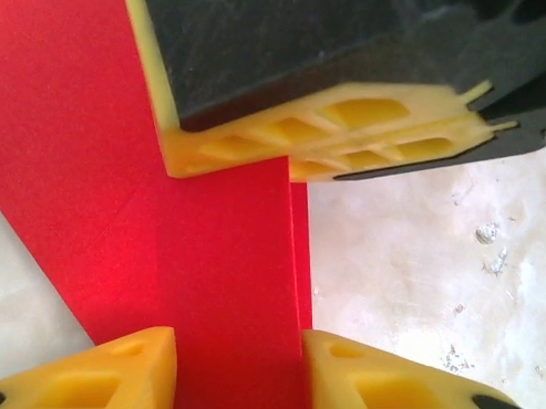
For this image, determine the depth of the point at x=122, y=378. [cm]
About 6.9 cm
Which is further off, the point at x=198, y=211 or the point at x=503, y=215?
The point at x=503, y=215
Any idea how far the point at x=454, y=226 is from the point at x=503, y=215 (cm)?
About 2.1 cm
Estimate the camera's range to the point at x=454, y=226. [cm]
About 15.5 cm
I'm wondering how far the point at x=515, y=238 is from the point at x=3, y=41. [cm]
About 17.6 cm
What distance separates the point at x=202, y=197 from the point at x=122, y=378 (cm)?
About 3.9 cm
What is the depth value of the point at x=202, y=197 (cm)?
About 9.3 cm
